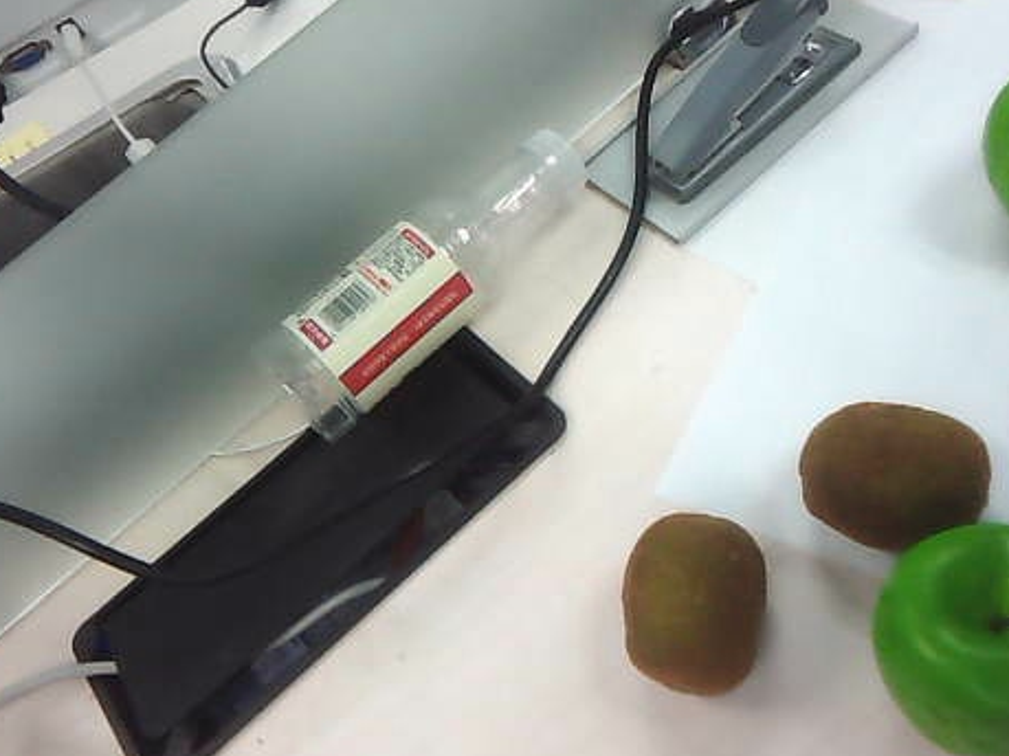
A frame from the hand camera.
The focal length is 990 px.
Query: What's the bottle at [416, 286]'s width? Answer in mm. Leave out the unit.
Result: 61
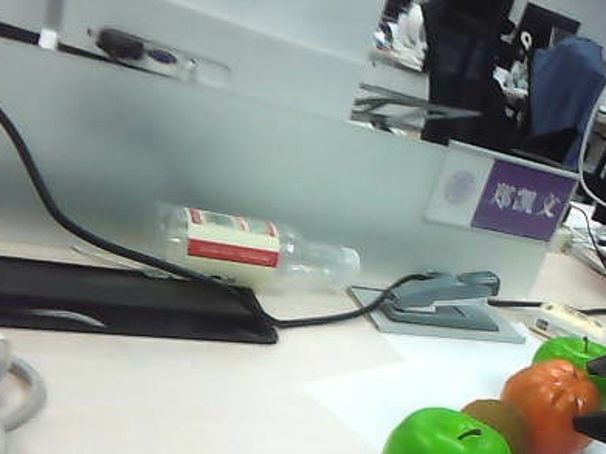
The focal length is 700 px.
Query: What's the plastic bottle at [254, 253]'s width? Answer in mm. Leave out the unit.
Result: 62
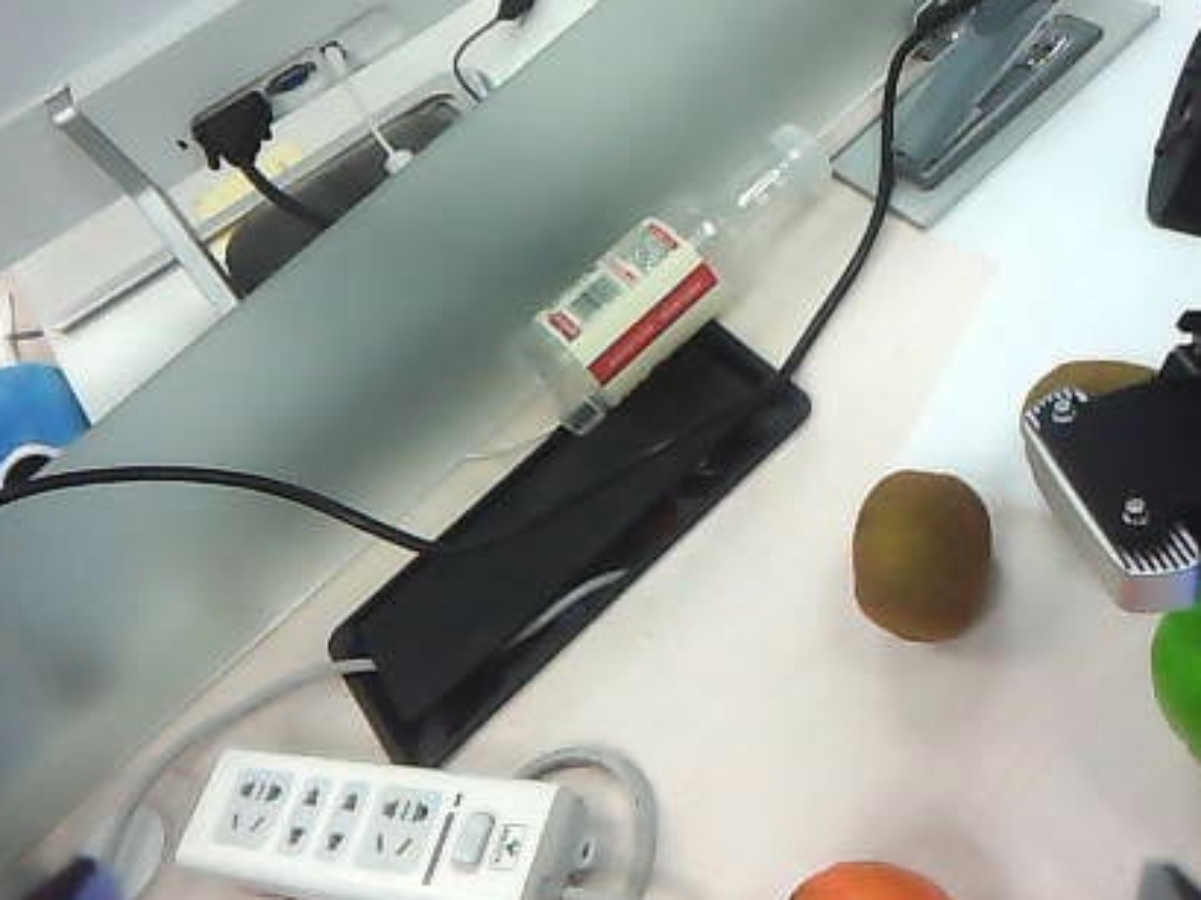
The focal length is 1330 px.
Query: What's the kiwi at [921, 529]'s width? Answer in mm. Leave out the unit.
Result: 55
